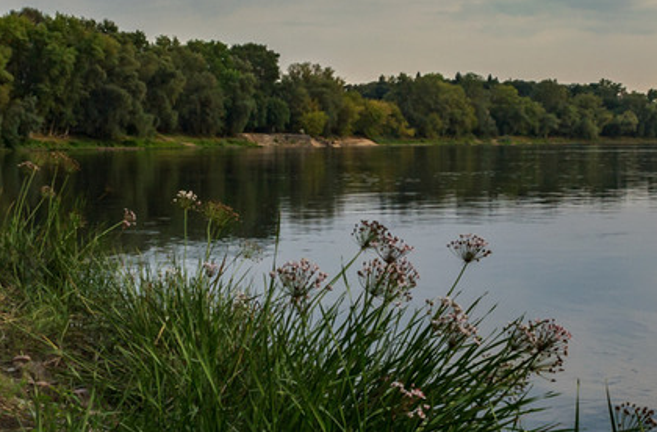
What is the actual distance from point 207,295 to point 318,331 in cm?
142

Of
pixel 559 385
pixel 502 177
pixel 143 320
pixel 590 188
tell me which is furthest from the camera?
pixel 502 177

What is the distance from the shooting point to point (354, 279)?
12.1 meters

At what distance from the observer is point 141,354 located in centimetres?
613

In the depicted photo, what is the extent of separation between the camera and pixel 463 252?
4899 mm

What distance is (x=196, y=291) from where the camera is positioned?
21.1 feet

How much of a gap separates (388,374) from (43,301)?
185 inches

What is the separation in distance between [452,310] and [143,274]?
3624 mm

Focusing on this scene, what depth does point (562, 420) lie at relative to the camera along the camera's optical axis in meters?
7.02

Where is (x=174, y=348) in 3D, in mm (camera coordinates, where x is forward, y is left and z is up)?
(5929, 930, -803)

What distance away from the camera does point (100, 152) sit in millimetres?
80607

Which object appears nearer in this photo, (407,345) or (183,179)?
(407,345)

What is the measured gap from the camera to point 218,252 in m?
16.2

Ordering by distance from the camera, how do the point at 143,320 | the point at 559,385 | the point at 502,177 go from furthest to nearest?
the point at 502,177 → the point at 559,385 → the point at 143,320

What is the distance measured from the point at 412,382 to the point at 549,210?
78.1ft

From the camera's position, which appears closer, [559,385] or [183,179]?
[559,385]

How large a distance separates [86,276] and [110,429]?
4.79 m

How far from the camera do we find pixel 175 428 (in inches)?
175

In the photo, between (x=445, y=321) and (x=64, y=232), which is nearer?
(x=445, y=321)

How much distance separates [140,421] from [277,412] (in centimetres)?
96

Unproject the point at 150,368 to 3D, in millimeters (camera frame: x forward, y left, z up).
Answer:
(5723, 1032, -892)

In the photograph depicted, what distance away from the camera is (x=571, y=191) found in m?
36.2

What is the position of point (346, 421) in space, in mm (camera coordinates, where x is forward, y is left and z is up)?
(4360, -90, -935)
